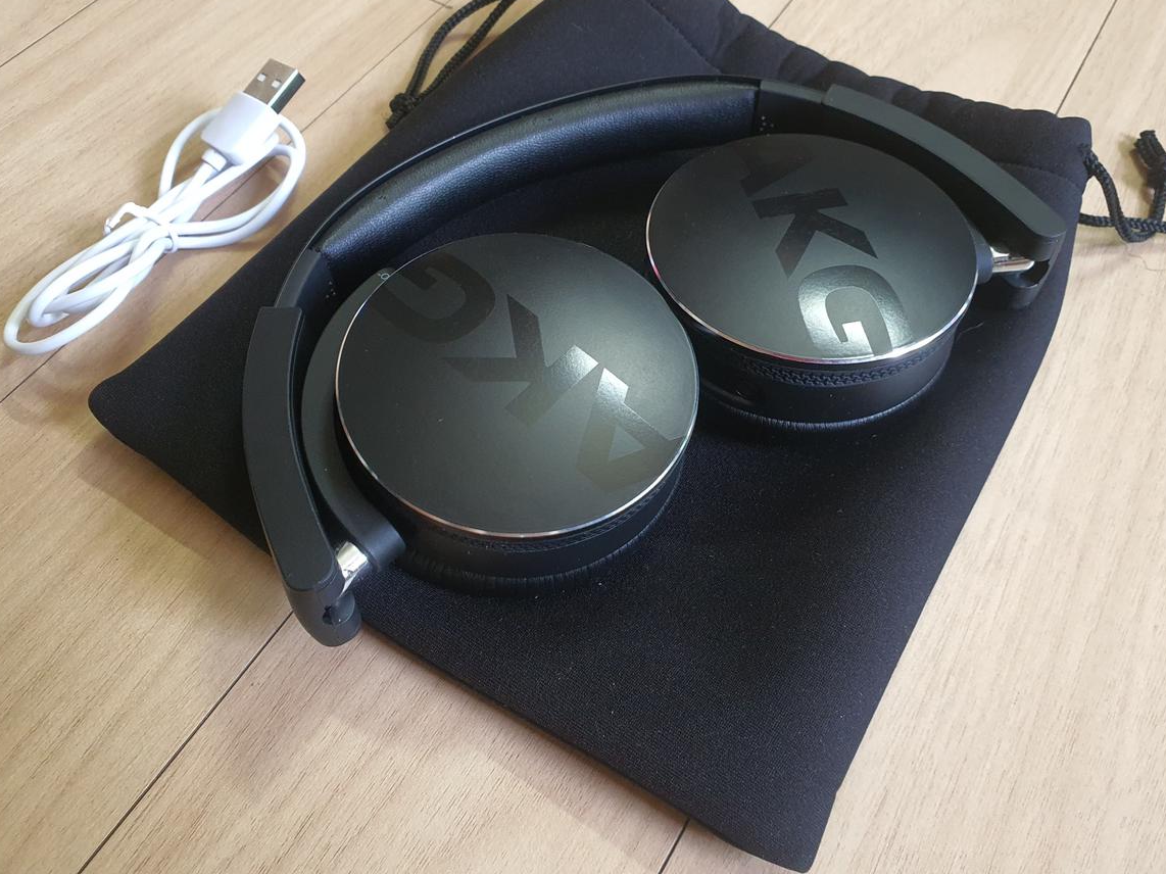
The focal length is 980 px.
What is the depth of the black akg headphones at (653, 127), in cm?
24.7
